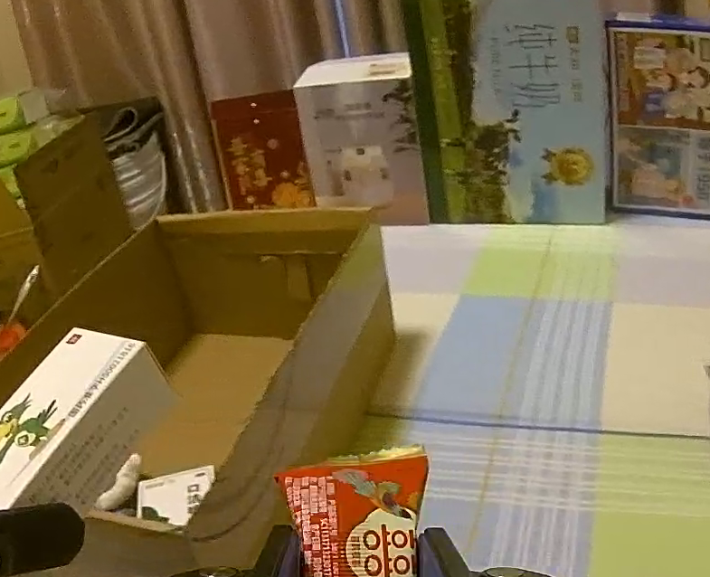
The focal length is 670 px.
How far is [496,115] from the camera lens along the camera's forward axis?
2.304ft

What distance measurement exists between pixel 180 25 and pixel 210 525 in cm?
168.4

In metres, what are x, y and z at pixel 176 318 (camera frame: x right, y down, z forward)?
(-0.171, 0.027, 0.635)

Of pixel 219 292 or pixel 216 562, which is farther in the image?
pixel 219 292

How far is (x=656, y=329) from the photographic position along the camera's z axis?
0.556 metres

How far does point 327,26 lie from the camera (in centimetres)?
162.4

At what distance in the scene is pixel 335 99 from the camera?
0.738m

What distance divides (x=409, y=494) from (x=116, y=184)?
63.01 inches

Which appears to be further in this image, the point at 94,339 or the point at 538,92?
the point at 538,92

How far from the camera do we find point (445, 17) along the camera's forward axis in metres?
0.657

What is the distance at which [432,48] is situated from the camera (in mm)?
679

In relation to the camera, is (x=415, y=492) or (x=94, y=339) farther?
(x=94, y=339)

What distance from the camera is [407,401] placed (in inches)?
20.89

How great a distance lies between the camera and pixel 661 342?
53.9cm

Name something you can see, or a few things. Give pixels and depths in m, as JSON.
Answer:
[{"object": "snack packet", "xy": [360, 553], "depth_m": 0.134}, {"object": "bench", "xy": [631, 498], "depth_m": 0.404}]

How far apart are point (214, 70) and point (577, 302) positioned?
1418 mm

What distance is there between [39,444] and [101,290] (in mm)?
368

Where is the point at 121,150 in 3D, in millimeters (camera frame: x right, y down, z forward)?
(-580, -358, 1612)
